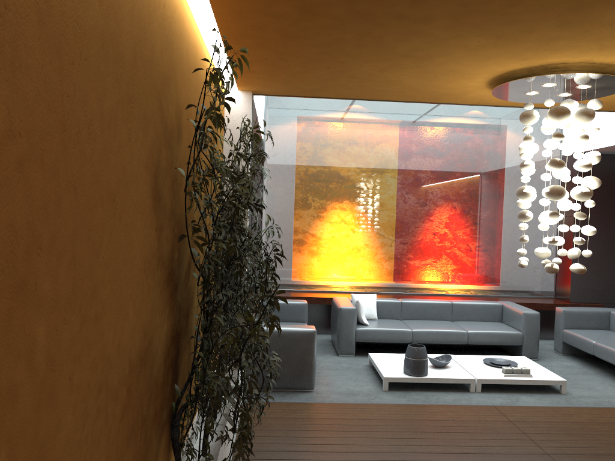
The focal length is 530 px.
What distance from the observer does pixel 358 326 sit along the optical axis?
23.4 feet

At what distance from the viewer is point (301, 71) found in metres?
4.27

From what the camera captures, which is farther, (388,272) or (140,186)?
(388,272)

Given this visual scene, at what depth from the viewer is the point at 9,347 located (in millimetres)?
1093

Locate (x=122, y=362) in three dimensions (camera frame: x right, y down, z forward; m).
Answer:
(-0.66, 0.47, 1.91)

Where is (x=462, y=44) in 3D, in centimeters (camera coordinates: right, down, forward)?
(101, -121, 347)

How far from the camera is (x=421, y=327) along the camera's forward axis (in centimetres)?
722

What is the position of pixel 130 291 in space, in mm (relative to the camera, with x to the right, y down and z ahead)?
(-659, 227, 1985)

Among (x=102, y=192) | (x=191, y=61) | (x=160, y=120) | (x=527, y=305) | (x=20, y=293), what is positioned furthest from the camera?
(x=527, y=305)

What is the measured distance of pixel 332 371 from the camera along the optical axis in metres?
6.35

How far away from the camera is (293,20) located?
3.16 metres

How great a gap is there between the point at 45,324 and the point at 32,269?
0.16 meters

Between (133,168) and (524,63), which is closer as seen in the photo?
(133,168)

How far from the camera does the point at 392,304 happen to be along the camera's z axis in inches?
305

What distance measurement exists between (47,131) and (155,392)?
5.15ft

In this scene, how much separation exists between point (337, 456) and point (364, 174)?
17.8ft

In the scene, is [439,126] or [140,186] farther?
[439,126]

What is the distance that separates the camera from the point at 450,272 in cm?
889

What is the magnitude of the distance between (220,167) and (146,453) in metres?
1.38

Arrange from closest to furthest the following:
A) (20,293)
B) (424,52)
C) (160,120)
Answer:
(20,293) → (160,120) → (424,52)

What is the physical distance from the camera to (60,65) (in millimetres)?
1296

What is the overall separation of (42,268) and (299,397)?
451 centimetres

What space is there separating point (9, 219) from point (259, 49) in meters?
2.95
